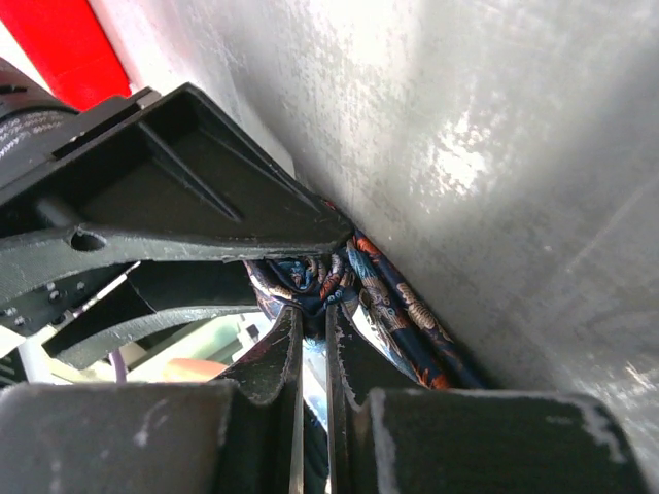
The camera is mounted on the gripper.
What's the as-the-crow-flies distance from the spot at pixel (115, 121) to the spot at pixel (75, 455), in inches? Roughly is fine.
roughly 6 inches

quick q: the spot at pixel (163, 137) farther from cam than the spot at pixel (36, 196)? Answer yes or no.
yes

Please compute the straight-line distance between the spot at pixel (261, 352) and the spot at pixel (163, 137). (in inches) Roughly is fine.
roughly 4 inches

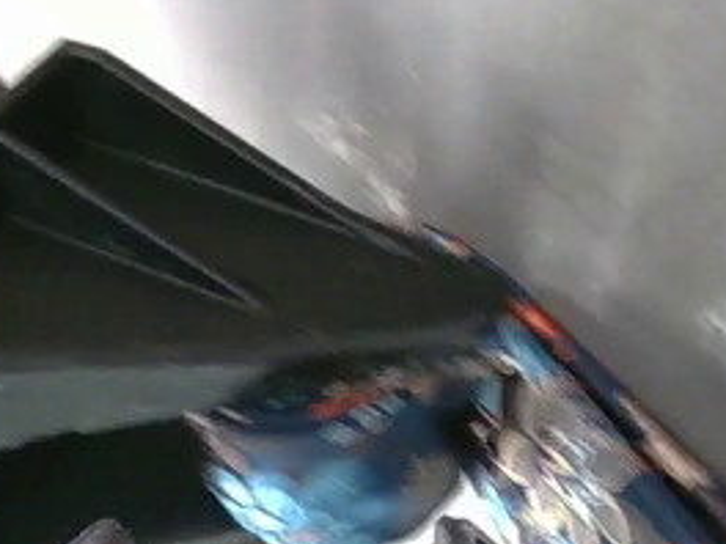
What's the as-the-crow-flies distance from the spot at pixel (309, 15) to the spot at pixel (158, 276), in inches? Roughly is fine.
roughly 2 inches

quick q: the spot at pixel (246, 528) farther from cam than the spot at pixel (548, 127)? Answer yes or no.
yes

Please compute the straight-line distance between the spot at pixel (548, 127) and the spot at pixel (246, 528). (in inches) Roughly is fine.
roughly 3 inches

